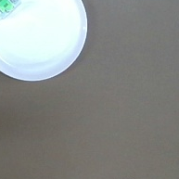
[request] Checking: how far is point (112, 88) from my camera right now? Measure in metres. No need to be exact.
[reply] Around 0.64 meters.
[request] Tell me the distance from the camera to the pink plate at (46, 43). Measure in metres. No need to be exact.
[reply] Around 0.61 meters.
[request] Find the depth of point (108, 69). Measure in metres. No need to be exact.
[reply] Around 0.63 meters.
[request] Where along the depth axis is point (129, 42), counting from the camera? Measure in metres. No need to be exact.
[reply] Around 0.63 meters.
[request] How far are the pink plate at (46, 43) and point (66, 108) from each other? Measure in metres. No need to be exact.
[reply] Around 0.12 meters.
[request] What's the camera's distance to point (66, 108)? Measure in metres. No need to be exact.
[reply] Around 0.64 meters.
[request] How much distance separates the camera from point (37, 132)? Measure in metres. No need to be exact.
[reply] Around 0.64 meters.
